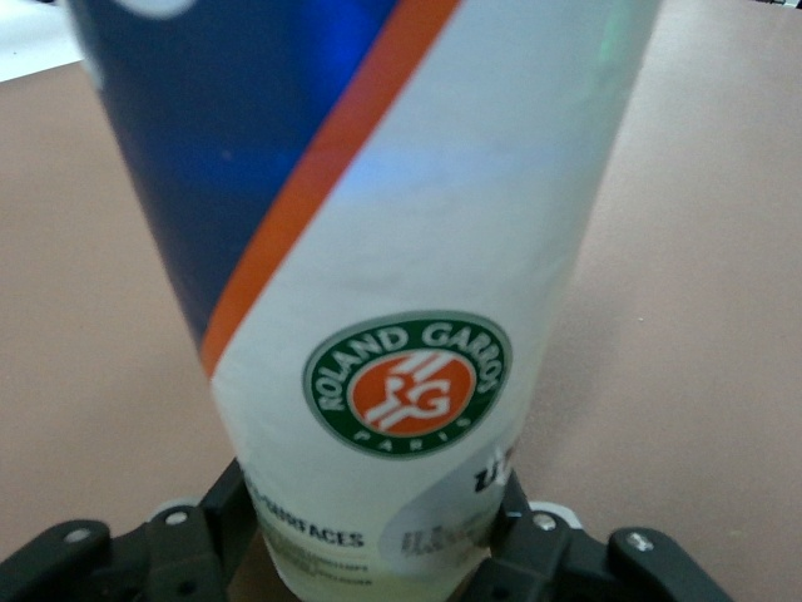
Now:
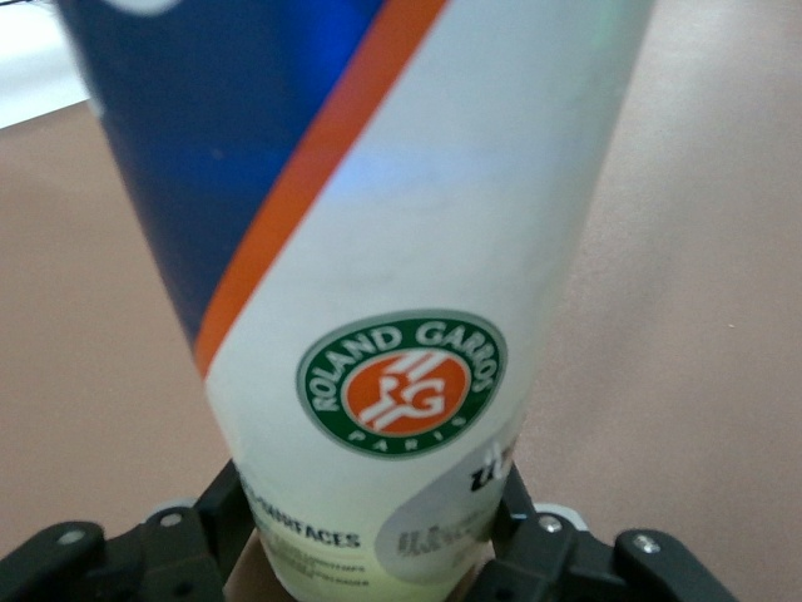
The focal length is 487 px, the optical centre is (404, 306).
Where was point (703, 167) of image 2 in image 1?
[636, 165]
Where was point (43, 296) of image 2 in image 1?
out of view
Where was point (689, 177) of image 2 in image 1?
[621, 175]
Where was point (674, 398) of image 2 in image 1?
[578, 388]
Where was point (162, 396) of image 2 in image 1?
[63, 384]
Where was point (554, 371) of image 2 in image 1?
hidden
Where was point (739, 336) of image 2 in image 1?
[648, 329]
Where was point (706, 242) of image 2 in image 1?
[628, 238]
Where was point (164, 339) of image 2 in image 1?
[73, 326]
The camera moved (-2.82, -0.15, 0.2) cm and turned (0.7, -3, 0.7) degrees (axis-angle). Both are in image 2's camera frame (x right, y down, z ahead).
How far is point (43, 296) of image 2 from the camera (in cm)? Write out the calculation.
Same point in image 1: out of view, so can't triangulate
Depth by eye ≈ 24.8 cm
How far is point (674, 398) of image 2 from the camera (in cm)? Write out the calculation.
Same point in image 1: (578, 388)
Lens distortion: small
With the camera's turn undone = (578, 388) rotated by (-0.7, 3, -0.7) degrees = (609, 394)
Disparity in x = 609 − 674 = -65 px
Pixels from centre = 609 − 404 = 205 px
Depth = (focal length × move right − pixels from centre × move ahead) ÷ disparity = (487 × (-2.82) − 205 × 0.2) ÷ (-65) = (-1373.34 − 41) ÷ (-65) = -1414.34 ÷ (-65) = 21.8 cm
